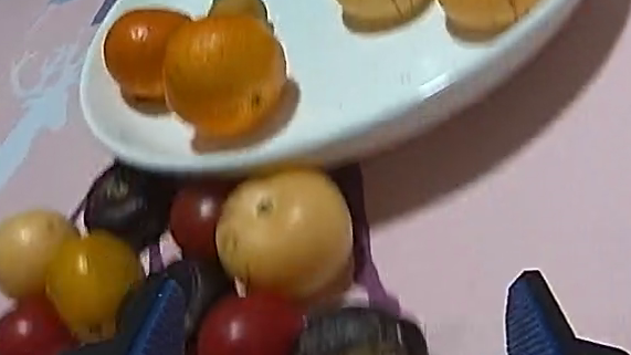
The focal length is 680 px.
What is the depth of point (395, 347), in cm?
16.0
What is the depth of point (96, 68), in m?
0.31
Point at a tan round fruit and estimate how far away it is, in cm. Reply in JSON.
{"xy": [285, 230], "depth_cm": 19.1}
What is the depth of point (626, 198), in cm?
18.1
